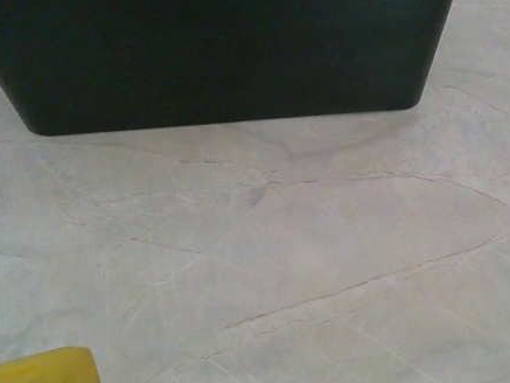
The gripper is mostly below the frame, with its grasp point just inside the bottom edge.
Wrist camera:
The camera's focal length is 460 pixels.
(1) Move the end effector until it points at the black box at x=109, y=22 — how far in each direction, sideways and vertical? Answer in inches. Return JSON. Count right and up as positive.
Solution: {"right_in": -2.8, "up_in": 2.3}
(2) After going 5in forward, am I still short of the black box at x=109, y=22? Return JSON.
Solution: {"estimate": false}
